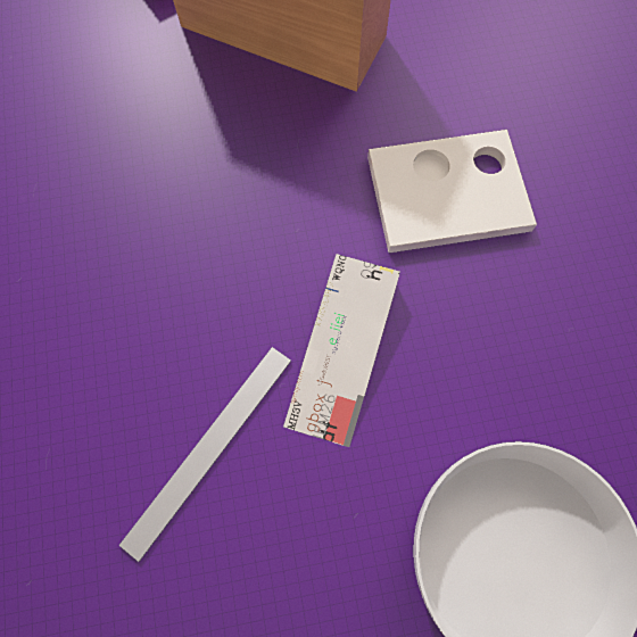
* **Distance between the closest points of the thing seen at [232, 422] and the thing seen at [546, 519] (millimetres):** 130
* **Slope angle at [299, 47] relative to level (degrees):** 90
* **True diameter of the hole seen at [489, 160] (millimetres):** 26
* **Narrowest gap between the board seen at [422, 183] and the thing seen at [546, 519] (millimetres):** 160
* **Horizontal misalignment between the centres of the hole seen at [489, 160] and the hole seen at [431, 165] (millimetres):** 47
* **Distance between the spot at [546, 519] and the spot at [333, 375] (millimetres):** 171
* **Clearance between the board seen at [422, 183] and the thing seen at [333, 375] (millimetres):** 23
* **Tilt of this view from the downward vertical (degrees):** 19
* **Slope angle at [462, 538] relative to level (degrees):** 0
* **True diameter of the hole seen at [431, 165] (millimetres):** 29
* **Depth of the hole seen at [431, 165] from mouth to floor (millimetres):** 6
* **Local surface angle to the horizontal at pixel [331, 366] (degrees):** 10
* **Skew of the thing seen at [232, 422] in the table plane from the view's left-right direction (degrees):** 54
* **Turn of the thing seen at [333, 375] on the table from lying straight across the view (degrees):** 73
